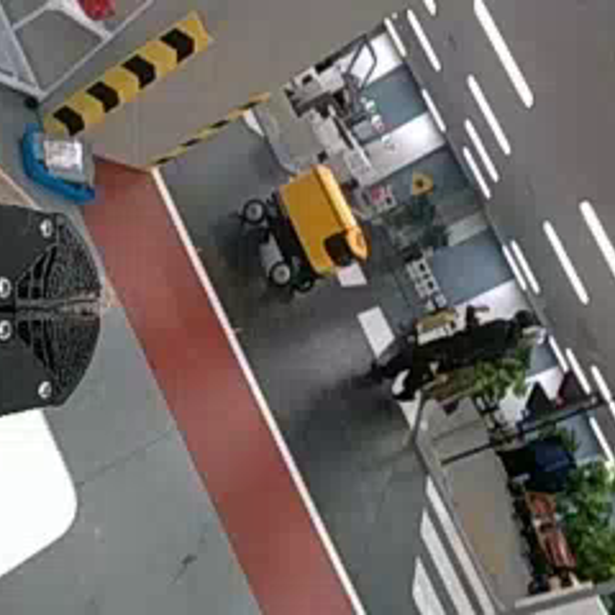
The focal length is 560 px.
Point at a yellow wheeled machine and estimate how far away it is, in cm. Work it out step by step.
Position in the image: (311, 237)
Opposite edges: (280, 188), (326, 276)
Size in pixels = √((326 - 280)² + (276 - 188)²) = 99 px
Physical size ≈ 74.8 cm
Distance = focal length × physical size / size in pixels = 560 × 74.8 / 99 = 423.1 cm
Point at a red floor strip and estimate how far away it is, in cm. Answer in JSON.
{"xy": [295, 582], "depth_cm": 256.0}
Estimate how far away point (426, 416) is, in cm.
747.4
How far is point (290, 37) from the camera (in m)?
2.410
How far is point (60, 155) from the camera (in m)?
2.140
